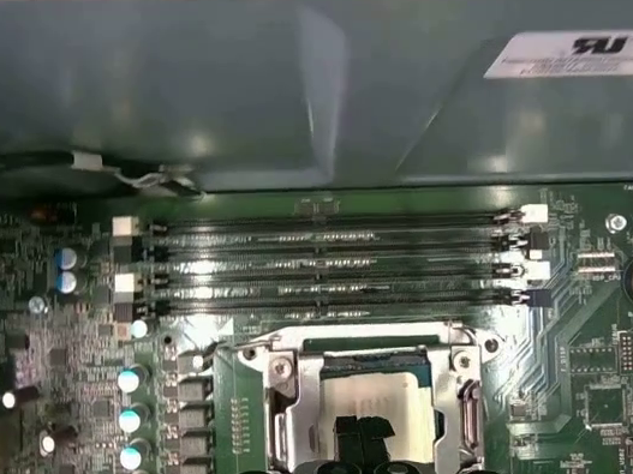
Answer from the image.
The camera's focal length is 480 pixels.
Question: Find the distance between the cpu cover at (279, 399) and the camera.
Answer: Roughly 18.1 cm.

Question: Is it pixel (196, 442) or pixel (37, 93) that's closer to the camera?
Answer: Pixel (37, 93).

Question: How far away does pixel (34, 90) sit from the point where this was shot?
Answer: Roughly 9.9 cm.

Question: Compute the depth of pixel (555, 199) in camera coordinates.
Answer: Roughly 18.7 cm.

Question: Checking: how far is the cpu cover at (279, 399) from pixel (196, 442)?
Answer: Roughly 3.4 cm.

Question: Camera distance of pixel (605, 239)?
Answer: Roughly 18.5 cm.

Question: Tell me the distance between pixel (34, 90) and pixel (605, 239).
Answer: Roughly 19.6 cm.

Question: Not the pixel distance, the real one: how far is pixel (585, 387) from pixel (37, 93)?
Answer: Roughly 20.3 cm.

